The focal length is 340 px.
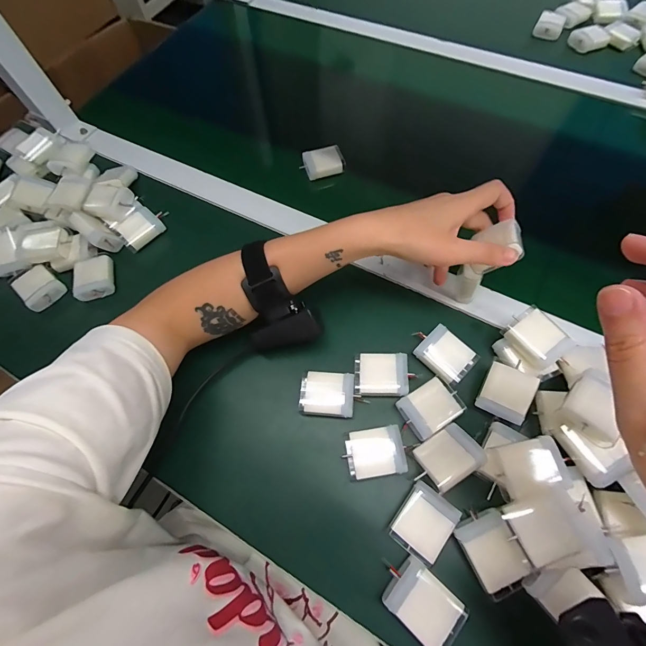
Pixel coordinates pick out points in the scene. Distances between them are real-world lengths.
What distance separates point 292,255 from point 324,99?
1.772 m

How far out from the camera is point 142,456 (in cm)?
25.6

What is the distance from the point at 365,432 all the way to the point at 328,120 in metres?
1.878

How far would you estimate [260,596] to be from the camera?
25.4 cm

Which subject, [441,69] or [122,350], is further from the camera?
[441,69]

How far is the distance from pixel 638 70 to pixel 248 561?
2.877 feet

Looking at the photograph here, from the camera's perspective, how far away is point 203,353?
0.351m

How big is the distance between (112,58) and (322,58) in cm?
95.8

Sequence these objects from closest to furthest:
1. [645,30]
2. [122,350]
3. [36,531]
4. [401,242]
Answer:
[36,531]
[122,350]
[401,242]
[645,30]

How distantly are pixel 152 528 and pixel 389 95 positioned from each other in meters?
1.916

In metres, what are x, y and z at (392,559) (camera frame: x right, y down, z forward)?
(0.059, 0.199, 0.288)

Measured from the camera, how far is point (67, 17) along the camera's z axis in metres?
1.116

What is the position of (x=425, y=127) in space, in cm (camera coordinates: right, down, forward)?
(51.0, -96.9, 169.6)

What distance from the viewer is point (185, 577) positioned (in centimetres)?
22.8

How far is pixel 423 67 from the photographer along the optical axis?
1.525 m

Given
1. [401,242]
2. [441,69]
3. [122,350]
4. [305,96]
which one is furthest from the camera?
[305,96]

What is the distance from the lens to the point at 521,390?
0.307m

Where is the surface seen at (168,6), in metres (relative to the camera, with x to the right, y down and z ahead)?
(-0.642, -1.316, 1.420)

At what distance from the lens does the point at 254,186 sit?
104.3 cm

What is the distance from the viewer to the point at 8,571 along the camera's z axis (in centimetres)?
14.9

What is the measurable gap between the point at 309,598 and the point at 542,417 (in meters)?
0.294

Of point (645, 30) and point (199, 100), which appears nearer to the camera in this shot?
point (645, 30)

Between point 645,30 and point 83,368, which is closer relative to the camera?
point 83,368
